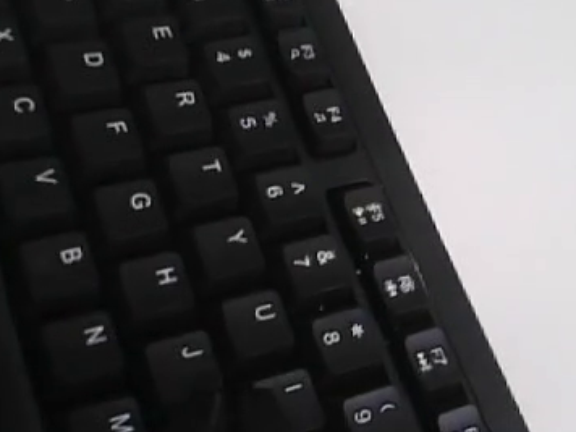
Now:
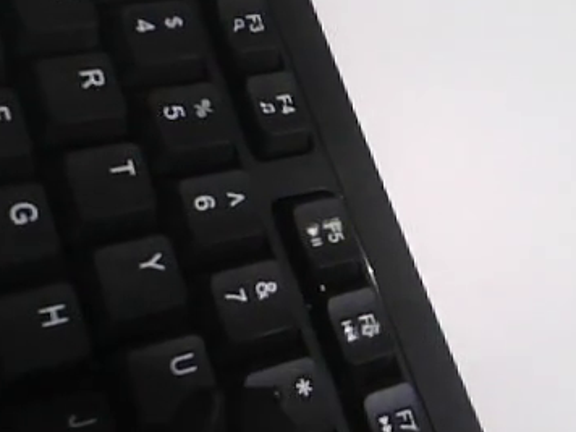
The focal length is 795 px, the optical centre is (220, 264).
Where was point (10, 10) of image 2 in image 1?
[122, 48]
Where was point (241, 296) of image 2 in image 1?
[306, 262]
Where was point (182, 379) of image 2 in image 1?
[263, 323]
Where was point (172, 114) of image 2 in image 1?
[246, 124]
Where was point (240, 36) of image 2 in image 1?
[296, 62]
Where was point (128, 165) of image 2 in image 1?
[215, 164]
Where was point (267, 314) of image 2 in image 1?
[326, 275]
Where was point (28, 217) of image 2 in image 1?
[144, 204]
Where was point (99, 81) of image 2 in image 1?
[191, 101]
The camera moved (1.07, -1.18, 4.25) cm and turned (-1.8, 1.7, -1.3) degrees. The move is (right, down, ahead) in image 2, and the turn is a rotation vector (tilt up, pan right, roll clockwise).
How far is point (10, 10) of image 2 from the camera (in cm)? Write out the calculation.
Match in image 1: (122, 48)
Lens distortion: small
Without the rotation = (122, 48) rotated by (1.8, -1.7, 1.3) degrees = (102, 18)
Parallax in x = 102 - 10 = 92 px
Pixels from centre = 102 - 220 = -118 px
Depth = (focal length · move right - pixels from centre · move ahead) / parallax = (795 · 1.07 - (-118) · 4.25) / 92 = (850.65 - (-501.5)) / 92 = 1352.15 / 92 = 14.7 cm
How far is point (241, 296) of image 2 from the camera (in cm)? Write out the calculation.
Match in image 1: (306, 262)
Lens distortion: small
Without the rotation = (306, 262) rotated by (1.8, -1.7, 1.3) degrees = (283, 239)
Parallax in y = 239 - 296 = -57 px
Pixels from centre = 239 - 264 = -25 px
Depth = (focal length · move down - pixels from centre · move ahead) / parallax = (795 · (-1.18) - (-25) · 4.25) / (-57) = (-938.1 - (-106.25)) / (-57) = -831.85 / (-57) = 14.6 cm
